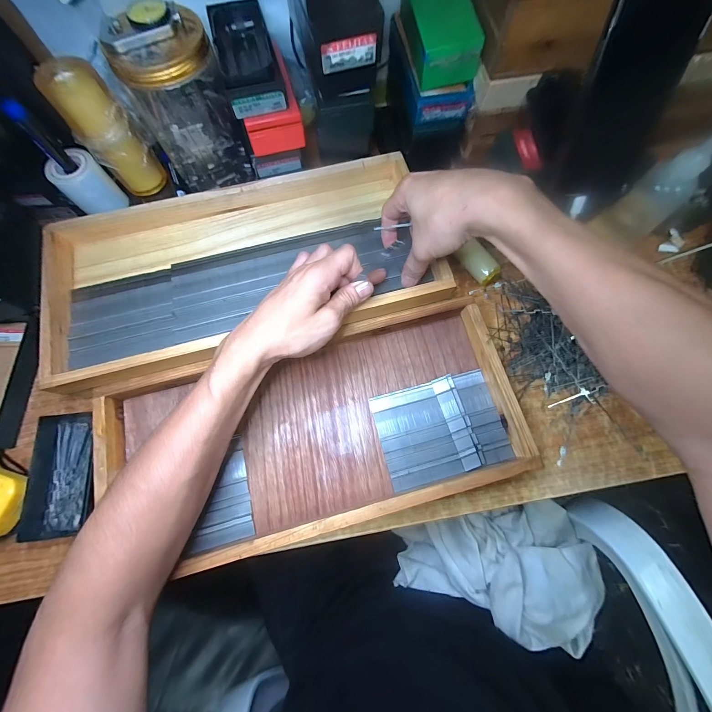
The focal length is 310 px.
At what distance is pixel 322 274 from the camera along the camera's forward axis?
26.8 cm

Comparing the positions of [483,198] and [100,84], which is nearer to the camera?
[483,198]

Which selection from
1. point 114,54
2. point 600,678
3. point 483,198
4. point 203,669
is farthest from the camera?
point 203,669

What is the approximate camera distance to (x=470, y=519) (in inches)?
17.72

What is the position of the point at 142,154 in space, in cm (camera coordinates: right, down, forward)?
(-26.1, -24.7, 37.6)

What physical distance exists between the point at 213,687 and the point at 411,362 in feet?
2.426

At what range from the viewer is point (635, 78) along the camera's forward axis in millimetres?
242

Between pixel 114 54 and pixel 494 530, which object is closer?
pixel 114 54

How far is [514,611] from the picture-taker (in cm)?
39.4

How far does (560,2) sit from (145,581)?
1.908ft

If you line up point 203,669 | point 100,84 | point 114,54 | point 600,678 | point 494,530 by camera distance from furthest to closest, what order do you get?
point 203,669, point 600,678, point 494,530, point 100,84, point 114,54

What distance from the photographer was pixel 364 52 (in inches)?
11.34

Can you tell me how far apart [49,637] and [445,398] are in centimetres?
36.2

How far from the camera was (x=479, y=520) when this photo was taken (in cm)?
45.4

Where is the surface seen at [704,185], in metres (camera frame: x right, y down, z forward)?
(0.450, -0.220, 0.397)

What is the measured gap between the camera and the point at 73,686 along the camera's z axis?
185 millimetres

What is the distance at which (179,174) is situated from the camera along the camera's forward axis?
40.0 centimetres

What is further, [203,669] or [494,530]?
[203,669]

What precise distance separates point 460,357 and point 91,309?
1.432 ft

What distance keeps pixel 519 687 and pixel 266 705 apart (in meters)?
0.368

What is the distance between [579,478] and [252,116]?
0.522 meters

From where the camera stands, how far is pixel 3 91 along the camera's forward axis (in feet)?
1.026

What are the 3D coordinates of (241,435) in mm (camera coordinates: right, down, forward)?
(-128, 89, 342)
